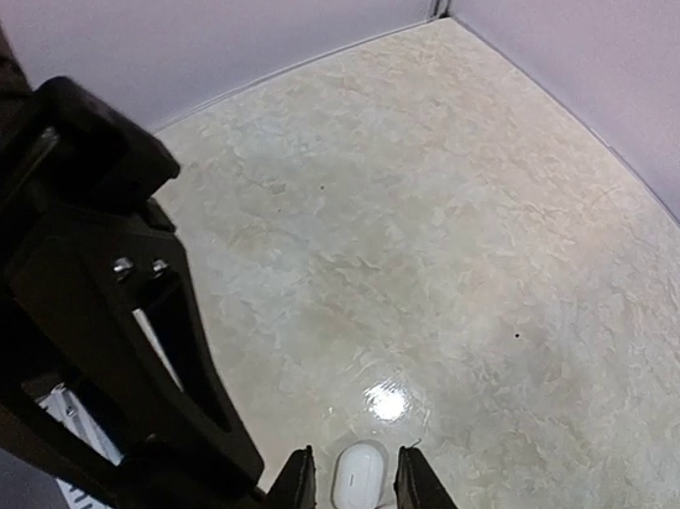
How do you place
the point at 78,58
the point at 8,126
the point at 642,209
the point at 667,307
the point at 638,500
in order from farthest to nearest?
the point at 642,209 → the point at 667,307 → the point at 78,58 → the point at 638,500 → the point at 8,126

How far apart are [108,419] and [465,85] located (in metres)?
0.630

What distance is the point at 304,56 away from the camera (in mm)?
636

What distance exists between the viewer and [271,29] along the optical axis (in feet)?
1.811

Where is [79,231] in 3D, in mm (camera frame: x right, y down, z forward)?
(-57, -5, 80)

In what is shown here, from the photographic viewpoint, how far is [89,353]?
7.7 cm

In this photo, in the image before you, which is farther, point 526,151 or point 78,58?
point 526,151

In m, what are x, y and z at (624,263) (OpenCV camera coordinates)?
(0.370, 0.013, 0.463)

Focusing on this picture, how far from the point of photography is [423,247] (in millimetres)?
456

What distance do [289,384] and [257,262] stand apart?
0.133 metres

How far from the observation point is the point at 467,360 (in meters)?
0.401

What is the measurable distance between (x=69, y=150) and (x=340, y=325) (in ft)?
1.143

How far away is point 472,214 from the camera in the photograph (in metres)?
0.480

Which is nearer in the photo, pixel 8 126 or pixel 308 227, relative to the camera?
pixel 8 126

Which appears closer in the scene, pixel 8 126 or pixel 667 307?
pixel 8 126

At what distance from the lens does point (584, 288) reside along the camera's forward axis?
17.47 inches

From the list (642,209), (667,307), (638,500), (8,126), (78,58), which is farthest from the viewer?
(642,209)

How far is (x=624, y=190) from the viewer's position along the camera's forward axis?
0.517 metres

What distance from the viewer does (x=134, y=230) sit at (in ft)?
0.358

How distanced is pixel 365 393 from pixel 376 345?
1.93 inches

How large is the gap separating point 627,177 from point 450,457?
48.7 centimetres

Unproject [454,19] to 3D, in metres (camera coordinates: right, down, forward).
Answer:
(0.215, -0.447, 0.695)

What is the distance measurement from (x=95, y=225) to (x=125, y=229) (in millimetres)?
16
